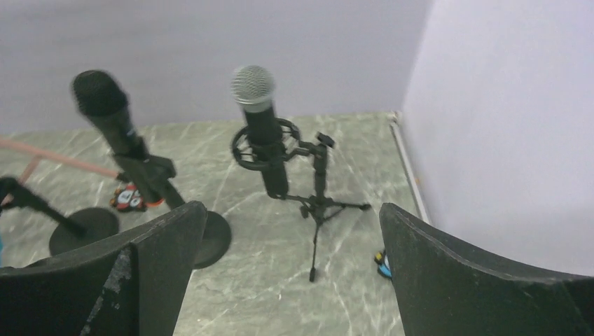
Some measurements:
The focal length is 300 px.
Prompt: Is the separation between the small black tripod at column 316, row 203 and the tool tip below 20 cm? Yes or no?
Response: no

